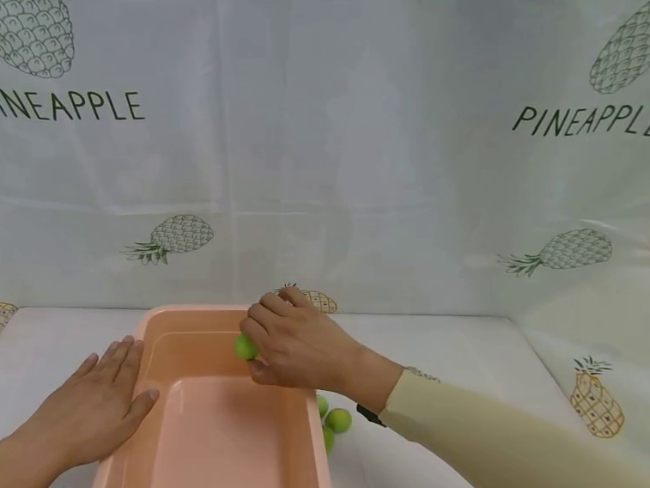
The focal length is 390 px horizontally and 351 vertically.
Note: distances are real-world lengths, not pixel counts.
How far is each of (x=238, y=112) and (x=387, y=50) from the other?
17.3 centimetres

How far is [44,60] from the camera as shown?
1.199 ft

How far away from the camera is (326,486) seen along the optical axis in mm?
375

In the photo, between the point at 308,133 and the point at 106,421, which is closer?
the point at 106,421

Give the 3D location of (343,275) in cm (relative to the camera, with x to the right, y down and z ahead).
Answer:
(3.0, 6.3, 70.6)

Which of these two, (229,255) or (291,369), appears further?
(229,255)

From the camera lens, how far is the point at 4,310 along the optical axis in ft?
2.112

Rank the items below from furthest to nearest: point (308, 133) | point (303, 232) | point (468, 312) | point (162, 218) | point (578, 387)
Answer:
1. point (468, 312)
2. point (578, 387)
3. point (303, 232)
4. point (162, 218)
5. point (308, 133)

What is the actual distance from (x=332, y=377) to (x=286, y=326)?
2.96 inches

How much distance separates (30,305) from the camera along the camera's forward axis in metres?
0.677

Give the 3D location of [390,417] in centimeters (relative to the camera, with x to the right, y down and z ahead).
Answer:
(6.1, 18.3, 37.8)

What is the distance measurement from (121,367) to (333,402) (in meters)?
0.331

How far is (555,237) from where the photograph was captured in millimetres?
662

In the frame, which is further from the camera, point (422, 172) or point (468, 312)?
point (468, 312)

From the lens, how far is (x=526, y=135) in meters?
0.513

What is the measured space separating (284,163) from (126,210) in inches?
9.26

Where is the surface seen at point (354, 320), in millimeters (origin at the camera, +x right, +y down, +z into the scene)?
(58, 172, 803)

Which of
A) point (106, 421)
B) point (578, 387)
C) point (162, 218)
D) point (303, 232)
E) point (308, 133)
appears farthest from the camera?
point (578, 387)

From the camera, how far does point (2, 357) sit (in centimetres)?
59.2

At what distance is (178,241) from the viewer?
0.585 metres

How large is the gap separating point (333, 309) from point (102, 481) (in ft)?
1.653

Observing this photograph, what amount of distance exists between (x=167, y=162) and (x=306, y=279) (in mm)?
332

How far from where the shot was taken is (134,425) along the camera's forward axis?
1.209 feet
